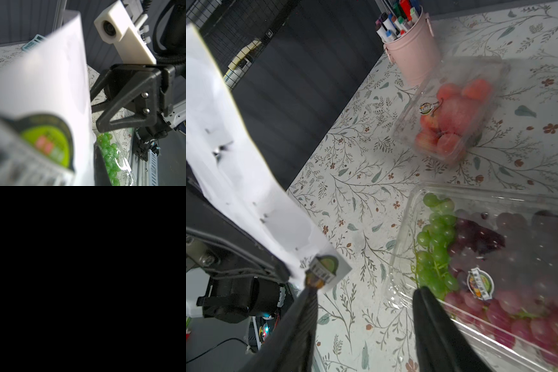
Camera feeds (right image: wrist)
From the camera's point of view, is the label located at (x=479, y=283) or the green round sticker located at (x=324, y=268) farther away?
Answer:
The label.
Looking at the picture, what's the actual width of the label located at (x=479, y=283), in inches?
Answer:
Approx. 0.8 in.
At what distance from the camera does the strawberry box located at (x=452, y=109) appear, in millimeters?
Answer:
Approx. 327 mm.
